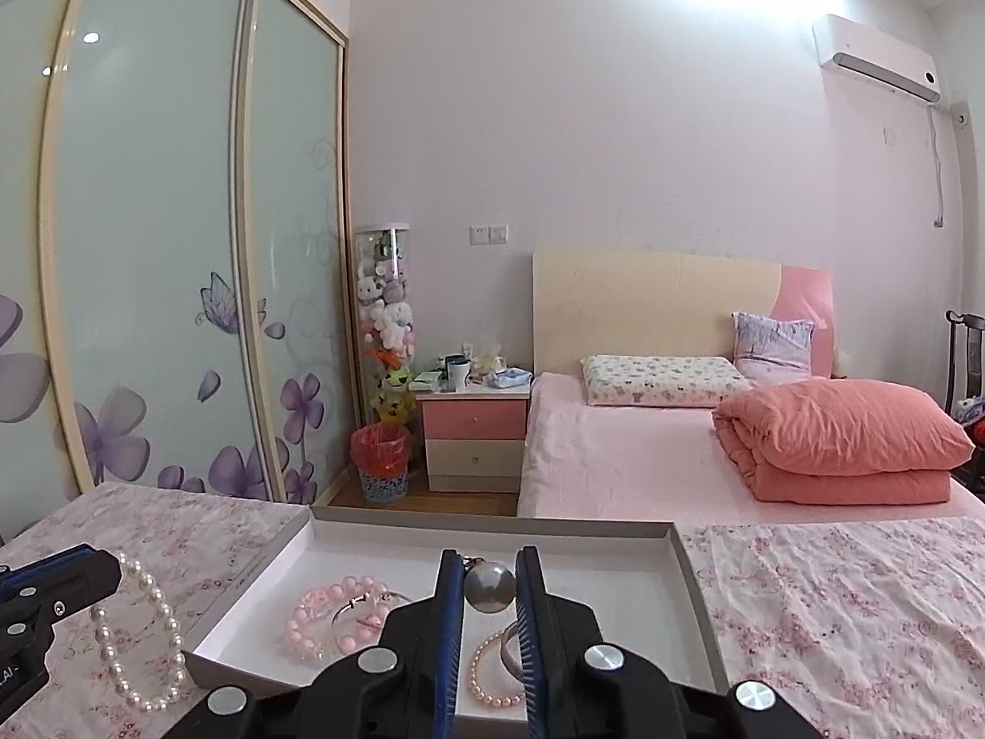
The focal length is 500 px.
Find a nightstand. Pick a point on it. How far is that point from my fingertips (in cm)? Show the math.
Where the fingertips would meet: at (494, 576), depth ~ 12.9 cm
Nightstand: at (475, 431), depth ~ 203.9 cm
Forward = object depth - fingertip depth = 203.9 - 12.9 = 191.0 cm
Right of the fingertips ~ -6.1 cm
Down from the fingertips ~ -7.4 cm
Straight-line distance = sqrt(forward**2 + right**2 + down**2) = sqrt(191.0**2 + (-6.1)**2 + (-7.4)**2) = 191.2 cm
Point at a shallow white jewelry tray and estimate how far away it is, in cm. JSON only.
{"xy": [631, 572], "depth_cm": 37.3}
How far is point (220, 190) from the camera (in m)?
1.245
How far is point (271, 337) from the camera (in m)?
1.612
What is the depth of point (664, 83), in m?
1.748
